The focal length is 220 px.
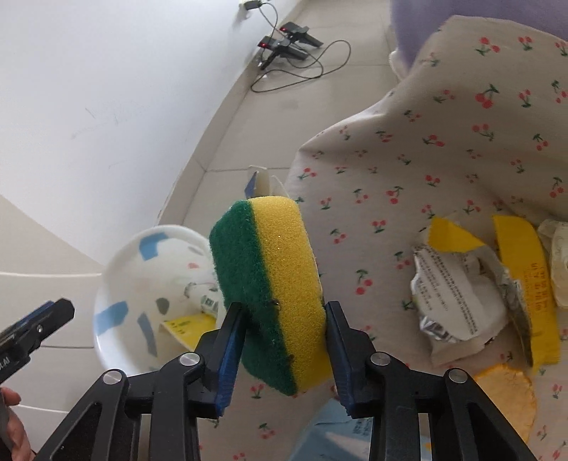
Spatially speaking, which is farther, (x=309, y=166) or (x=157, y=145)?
(x=157, y=145)

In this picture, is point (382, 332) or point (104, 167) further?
point (104, 167)

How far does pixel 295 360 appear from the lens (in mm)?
98

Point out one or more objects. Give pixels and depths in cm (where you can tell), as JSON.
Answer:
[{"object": "cherry-print cloth", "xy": [444, 149], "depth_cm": 14.7}, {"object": "bin", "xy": [107, 312]}, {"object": "orange peel", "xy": [508, 401]}, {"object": "sponge", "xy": [270, 294], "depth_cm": 10.0}]

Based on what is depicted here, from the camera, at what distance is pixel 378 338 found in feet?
0.519

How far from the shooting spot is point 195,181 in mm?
698

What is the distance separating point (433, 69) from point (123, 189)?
1.950ft

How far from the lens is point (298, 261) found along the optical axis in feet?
0.353

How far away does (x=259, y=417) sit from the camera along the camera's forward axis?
0.492 feet

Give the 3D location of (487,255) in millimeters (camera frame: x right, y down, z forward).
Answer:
(150, 12, 132)

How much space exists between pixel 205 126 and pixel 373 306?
2.521 ft

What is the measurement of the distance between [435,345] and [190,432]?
150 mm

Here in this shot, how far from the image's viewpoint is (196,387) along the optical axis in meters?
0.061

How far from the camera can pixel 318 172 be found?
221 mm

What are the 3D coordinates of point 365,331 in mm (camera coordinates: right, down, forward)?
(59, 69, 164)

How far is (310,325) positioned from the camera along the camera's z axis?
0.336 feet

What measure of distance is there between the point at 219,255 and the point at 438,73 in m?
0.177

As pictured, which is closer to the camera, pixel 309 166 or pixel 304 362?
pixel 304 362
